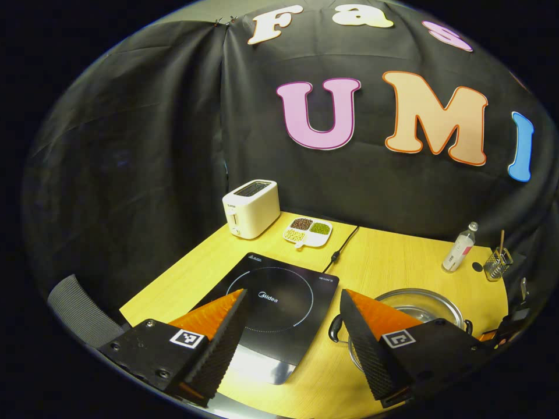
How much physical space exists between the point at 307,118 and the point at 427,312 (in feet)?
2.27

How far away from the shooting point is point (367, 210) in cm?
57.6

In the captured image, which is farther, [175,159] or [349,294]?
[175,159]

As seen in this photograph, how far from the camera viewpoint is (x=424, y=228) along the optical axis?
1.611 feet

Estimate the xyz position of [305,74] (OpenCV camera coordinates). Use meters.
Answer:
(0.072, -0.496, 0.446)

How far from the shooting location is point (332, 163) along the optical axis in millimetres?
565

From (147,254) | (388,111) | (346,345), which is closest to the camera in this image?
(346,345)

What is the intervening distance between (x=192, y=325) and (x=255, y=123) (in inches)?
27.94

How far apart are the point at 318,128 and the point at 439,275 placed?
642 mm

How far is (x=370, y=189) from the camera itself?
0.54 meters

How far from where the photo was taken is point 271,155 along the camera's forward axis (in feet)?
2.17

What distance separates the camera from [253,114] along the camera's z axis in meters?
0.61

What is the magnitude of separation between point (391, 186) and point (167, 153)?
2.559 feet

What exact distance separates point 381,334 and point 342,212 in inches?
23.09

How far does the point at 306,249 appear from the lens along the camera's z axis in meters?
0.56

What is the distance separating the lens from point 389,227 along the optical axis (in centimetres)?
55.8

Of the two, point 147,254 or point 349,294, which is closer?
point 349,294

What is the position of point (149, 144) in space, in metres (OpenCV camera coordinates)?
(-0.460, -0.258, 0.499)

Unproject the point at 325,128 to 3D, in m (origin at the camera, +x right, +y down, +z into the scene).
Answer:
(0.136, -0.287, 0.514)

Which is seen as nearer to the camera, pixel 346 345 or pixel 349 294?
pixel 349 294

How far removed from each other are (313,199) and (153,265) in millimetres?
704

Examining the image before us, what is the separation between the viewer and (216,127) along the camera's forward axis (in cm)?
71.0

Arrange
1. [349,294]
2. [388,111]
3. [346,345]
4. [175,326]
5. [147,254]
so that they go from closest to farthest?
[175,326]
[349,294]
[346,345]
[388,111]
[147,254]
